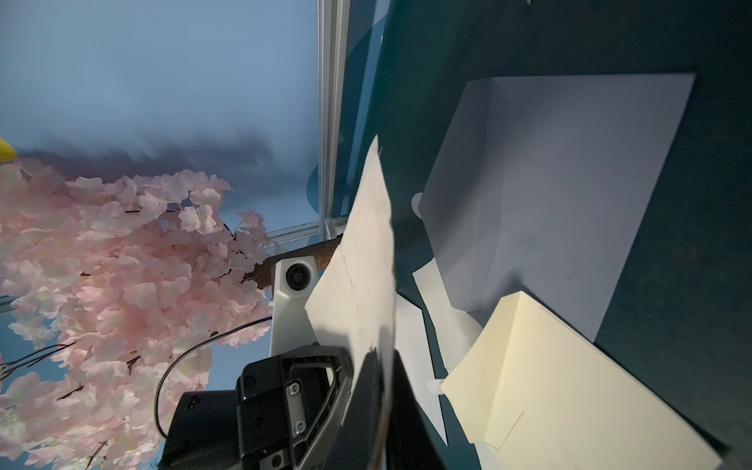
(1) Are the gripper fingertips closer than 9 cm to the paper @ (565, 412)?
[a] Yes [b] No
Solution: b
